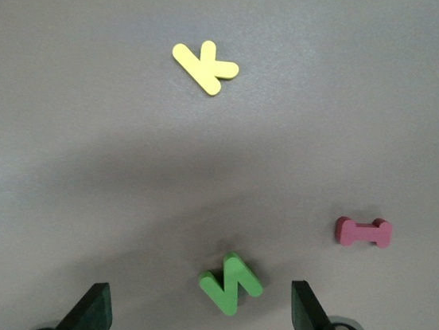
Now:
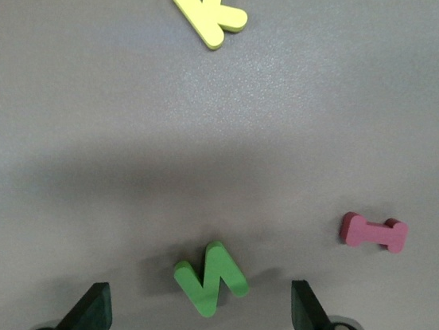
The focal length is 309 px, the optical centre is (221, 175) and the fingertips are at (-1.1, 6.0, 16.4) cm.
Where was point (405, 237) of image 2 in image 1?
[390, 234]
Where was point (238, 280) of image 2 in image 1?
[253, 283]
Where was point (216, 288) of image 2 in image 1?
[235, 291]
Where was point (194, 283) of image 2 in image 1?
[215, 288]
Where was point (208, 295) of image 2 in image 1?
[229, 297]
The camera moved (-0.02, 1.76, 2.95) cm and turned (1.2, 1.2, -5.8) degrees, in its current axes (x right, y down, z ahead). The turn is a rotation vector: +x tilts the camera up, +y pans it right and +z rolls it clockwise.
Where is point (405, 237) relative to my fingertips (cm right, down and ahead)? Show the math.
In image 1: (390, 234)
Lens distortion: small
With the camera's turn undone = (390, 234) rotated by (-1.2, -1.2, 5.8) degrees = (375, 256)
Parallax in x = 375 - 405 = -30 px
Pixels from centre = 375 - 221 = 154 px
Depth = (focal length · move right - pixels from centre · move ahead) / parallax = (309 · (-0.02) - 154 · 2.95) / (-30) = (-6.18 - 454.3) / (-30) = -460.48 / (-30) = 15.3 cm
Right of the camera = (x - centre x) · depth / focal length = (405 - 221) · 15.3 / 309 = 9.1 cm
Down from the camera = (y - centre y) · depth / focal length = (237 - 175) · 15.3 / 309 = 3.1 cm
From the fingertips = (right, down, depth) - fingertips = (9.1, 3.1, 15.3) - (-1.1, 6.0, 16.4) = (10.2, -2.9, -1.1) cm
Between the fingers? no
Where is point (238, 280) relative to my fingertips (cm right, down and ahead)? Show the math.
In image 1: (253, 283)
Lens distortion: small
With the camera's turn undone = (253, 283) rotated by (-1.2, -1.2, 5.8) degrees = (235, 293)
Parallax in y = 293 - 280 = 13 px
Pixels from centre = 293 - 175 = 118 px
Depth = (focal length · move down - pixels from centre · move ahead) / parallax = (309 · 1.76 - 118 · 2.95) / 13 = (543.84 - 348.1) / 13 = 195.74 / 13 = 15.1 cm
Right of the camera = (x - centre x) · depth / focal length = (238 - 221) · 15.1 / 309 = 0.8 cm
Down from the camera = (y - centre y) · depth / focal length = (280 - 175) · 15.1 / 309 = 5.1 cm
From the fingertips = (right, down, depth) - fingertips = (0.8, 5.1, 15.1) - (-1.1, 6.0, 16.4) = (1.9, -0.9, -1.3) cm
Between the fingers? yes
